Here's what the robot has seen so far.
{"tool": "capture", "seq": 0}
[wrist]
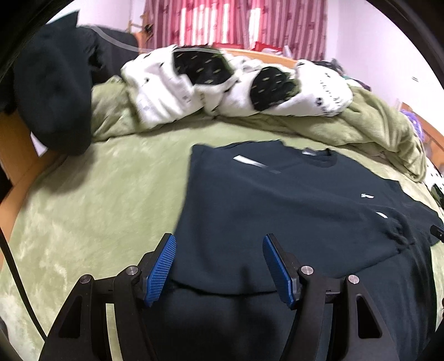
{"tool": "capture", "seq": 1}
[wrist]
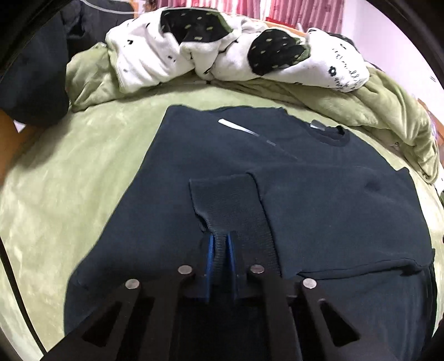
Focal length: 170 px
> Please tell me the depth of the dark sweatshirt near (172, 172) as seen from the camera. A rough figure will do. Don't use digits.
one hundred forty-nine millimetres
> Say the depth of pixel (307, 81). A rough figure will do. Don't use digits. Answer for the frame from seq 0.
three hundred forty-two millimetres
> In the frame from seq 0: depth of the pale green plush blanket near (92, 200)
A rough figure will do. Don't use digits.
two hundred thirty-five millimetres
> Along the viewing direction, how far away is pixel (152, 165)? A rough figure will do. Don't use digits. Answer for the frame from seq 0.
three hundred thirteen millimetres
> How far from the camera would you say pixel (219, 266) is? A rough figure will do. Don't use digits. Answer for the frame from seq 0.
one hundred fifty-four millimetres
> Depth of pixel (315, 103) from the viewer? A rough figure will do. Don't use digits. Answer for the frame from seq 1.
three hundred thirty-six millimetres
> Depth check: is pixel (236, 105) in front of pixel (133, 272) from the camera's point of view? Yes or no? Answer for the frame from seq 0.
no
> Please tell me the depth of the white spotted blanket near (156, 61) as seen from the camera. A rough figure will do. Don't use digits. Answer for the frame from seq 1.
two hundred sixty-five millimetres
